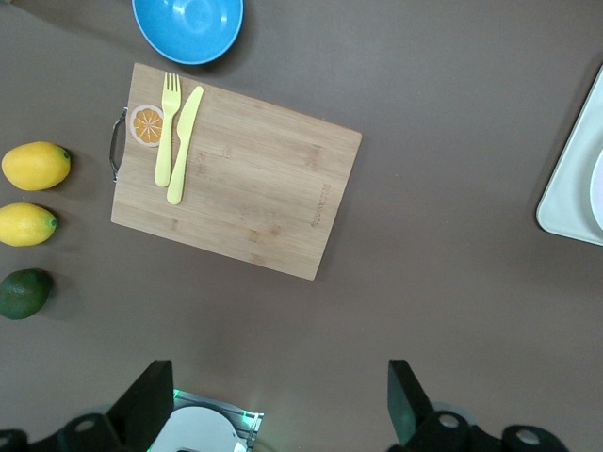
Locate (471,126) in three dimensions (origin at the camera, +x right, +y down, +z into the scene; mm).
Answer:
(241, -149, 523)

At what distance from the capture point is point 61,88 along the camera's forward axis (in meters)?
0.520

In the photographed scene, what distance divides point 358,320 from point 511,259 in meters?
0.264

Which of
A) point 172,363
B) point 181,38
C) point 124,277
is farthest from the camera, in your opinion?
point 172,363

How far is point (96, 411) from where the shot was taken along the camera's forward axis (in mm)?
682

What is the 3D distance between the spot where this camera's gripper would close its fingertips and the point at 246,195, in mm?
407

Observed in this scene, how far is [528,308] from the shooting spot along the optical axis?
601 millimetres

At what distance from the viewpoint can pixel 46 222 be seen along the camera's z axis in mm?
536

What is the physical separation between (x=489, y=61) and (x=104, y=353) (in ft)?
2.543

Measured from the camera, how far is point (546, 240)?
568 millimetres

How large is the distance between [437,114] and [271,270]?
0.343 metres

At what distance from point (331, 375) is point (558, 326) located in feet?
1.290

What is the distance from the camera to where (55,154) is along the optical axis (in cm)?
50.7

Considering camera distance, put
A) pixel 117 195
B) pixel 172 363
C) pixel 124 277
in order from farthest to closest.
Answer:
1. pixel 172 363
2. pixel 124 277
3. pixel 117 195

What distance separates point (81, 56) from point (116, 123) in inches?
3.87

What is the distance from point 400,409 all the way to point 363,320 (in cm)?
49.9

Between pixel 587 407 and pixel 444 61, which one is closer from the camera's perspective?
pixel 444 61

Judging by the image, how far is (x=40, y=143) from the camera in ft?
1.656

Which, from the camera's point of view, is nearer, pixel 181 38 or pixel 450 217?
pixel 181 38

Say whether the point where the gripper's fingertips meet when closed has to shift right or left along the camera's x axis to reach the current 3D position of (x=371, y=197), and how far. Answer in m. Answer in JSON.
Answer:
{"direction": "right", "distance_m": 0.112}

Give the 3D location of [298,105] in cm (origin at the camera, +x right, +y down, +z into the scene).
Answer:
(-0.9, -17.8, 52.1)

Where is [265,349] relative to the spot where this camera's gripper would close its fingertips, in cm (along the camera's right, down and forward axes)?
(-5.8, 14.6, 47.1)

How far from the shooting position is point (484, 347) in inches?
24.55

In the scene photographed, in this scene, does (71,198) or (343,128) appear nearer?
(343,128)

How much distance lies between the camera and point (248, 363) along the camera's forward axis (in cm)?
64.4

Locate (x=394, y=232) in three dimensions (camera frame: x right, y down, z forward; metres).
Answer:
(0.140, 0.003, 0.570)

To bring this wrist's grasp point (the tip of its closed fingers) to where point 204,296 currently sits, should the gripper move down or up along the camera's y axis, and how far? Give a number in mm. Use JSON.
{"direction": "down", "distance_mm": 48}
